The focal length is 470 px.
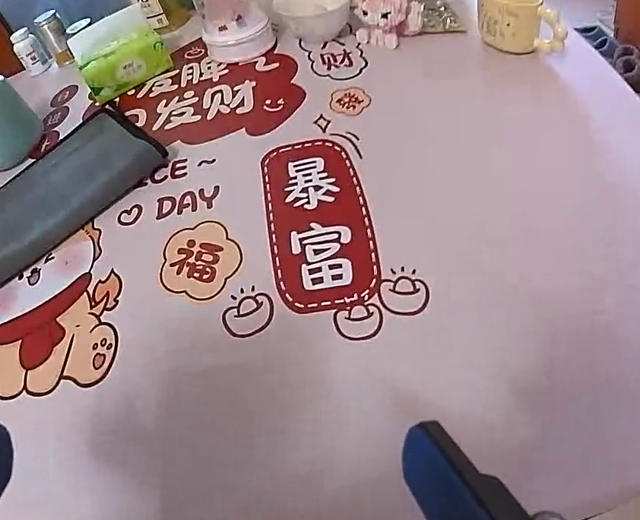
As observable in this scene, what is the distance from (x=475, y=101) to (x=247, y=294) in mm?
358

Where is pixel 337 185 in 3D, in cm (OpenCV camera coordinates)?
(1.8, -7.4, 46.2)

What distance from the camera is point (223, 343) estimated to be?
0.377 m

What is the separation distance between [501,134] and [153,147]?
0.396m

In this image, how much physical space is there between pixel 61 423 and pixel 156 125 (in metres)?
0.397

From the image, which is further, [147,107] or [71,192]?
[147,107]

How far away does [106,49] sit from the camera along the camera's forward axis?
1.957ft

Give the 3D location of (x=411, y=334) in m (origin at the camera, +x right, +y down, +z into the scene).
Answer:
(0.074, 0.058, 0.364)

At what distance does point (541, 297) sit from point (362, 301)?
15.8cm

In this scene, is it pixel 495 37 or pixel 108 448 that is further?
pixel 495 37

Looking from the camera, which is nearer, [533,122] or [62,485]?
[62,485]

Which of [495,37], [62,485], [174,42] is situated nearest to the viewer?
[62,485]

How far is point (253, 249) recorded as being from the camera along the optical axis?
0.429 m

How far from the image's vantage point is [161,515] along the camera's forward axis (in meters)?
0.295

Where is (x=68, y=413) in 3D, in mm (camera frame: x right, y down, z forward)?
(-217, 136, 348)

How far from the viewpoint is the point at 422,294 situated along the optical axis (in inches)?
15.08

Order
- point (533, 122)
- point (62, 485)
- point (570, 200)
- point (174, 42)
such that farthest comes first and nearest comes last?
point (174, 42) → point (533, 122) → point (570, 200) → point (62, 485)

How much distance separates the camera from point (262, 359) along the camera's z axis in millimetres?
364

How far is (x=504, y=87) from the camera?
0.531 metres

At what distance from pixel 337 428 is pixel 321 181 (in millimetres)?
247

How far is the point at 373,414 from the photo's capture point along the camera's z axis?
1.084ft

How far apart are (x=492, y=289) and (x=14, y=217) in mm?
543

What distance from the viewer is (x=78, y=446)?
329 mm
